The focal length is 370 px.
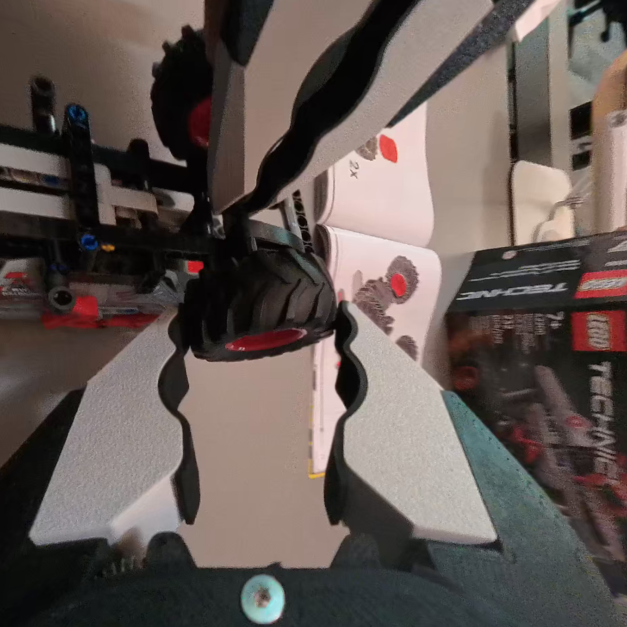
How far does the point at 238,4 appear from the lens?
0.087m

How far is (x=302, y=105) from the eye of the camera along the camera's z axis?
0.132 metres

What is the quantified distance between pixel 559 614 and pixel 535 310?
1.045 feet

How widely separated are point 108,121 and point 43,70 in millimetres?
34

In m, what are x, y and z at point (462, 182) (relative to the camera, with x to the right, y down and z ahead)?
(0.146, -0.131, 0.422)

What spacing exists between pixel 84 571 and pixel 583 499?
0.381 metres

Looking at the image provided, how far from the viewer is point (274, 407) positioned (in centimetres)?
25.7

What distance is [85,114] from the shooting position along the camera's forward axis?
0.122 meters

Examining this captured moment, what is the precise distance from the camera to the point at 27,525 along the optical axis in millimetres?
53

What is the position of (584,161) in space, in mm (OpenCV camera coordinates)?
(656, -369, 1071)

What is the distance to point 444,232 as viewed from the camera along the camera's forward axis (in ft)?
1.314

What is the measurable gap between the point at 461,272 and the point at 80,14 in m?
0.370

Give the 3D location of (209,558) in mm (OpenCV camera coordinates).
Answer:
(-67, 156, 217)

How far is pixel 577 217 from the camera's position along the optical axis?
0.611 metres

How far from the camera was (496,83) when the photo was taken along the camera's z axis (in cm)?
47.5

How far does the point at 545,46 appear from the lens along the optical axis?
0.561 metres

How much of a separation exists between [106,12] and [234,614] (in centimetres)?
27.4
